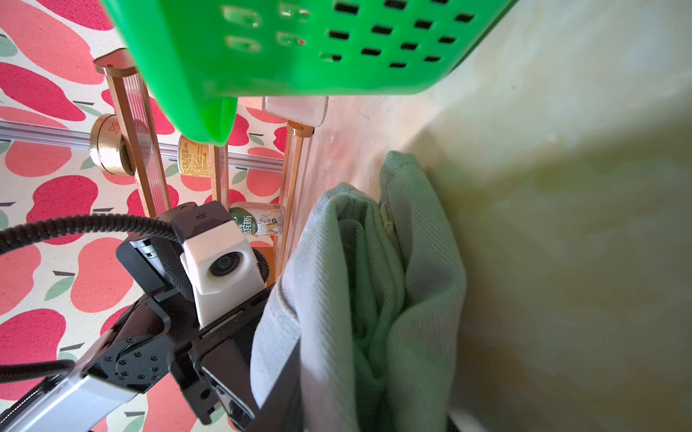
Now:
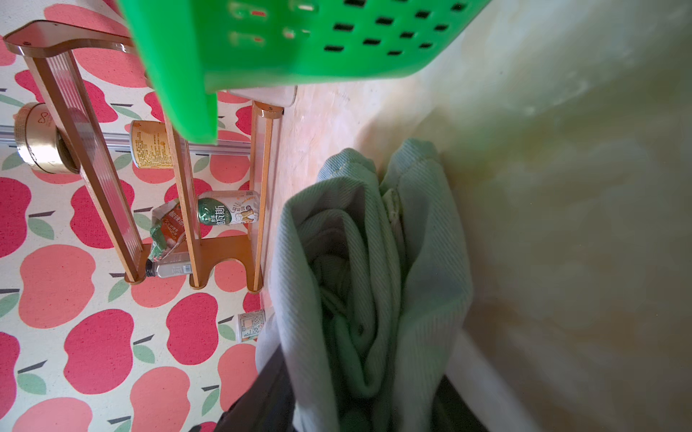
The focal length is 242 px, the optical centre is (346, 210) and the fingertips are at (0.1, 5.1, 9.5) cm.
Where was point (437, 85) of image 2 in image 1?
[450, 102]
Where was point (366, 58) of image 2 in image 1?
[367, 69]
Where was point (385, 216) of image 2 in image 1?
[381, 226]
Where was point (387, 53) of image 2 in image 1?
[389, 64]
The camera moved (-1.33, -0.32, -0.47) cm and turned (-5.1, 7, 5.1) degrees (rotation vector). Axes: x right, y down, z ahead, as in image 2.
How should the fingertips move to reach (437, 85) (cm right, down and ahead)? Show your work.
Match in image 1: (450, 102)
Lens distortion: small
Corrected for the turn = (450, 102) rotated by (5.1, -7, -5.1) degrees = (410, 73)
Disparity in x = 410 - 437 = -27 px
Pixels from centre = 410 - 346 = 64 px
Depth = (focal length * move right - pixels from centre * move ahead) / disparity = (242 * (-1.33) - 64 * (-0.47)) / (-27) = (-321.86 - (-30.08)) / (-27) = -291.78 / (-27) = 10.8 cm
Right of the camera: about 4.1 cm
Down from the camera: about -5.2 cm
Offset = (right, down, depth) - fingertips = (4.1, -5.2, 10.8) - (0.1, 5.1, 9.5) = (4.0, -10.3, 1.3) cm
Between the fingers? no
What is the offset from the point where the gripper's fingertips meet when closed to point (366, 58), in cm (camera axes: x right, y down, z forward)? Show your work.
Match in image 1: (367, 69)
Lens distortion: small
Corrected for the turn = (367, 69) rotated by (5.1, -7, -5.1) degrees = (323, 38)
Disparity in x = 323 - 366 = -43 px
Pixels from centre = 323 - 346 = -23 px
Depth = (focal length * move right - pixels from centre * move ahead) / disparity = (242 * (-1.33) - (-23) * (-0.47)) / (-43) = (-321.86 - 10.81) / (-43) = -332.67 / (-43) = 7.7 cm
Right of the camera: about 0.6 cm
Down from the camera: about -4.5 cm
Offset = (right, down, depth) - fingertips = (0.6, -4.5, 7.7) - (0.1, 5.1, 9.5) = (0.5, -9.6, -1.8) cm
Between the fingers? no
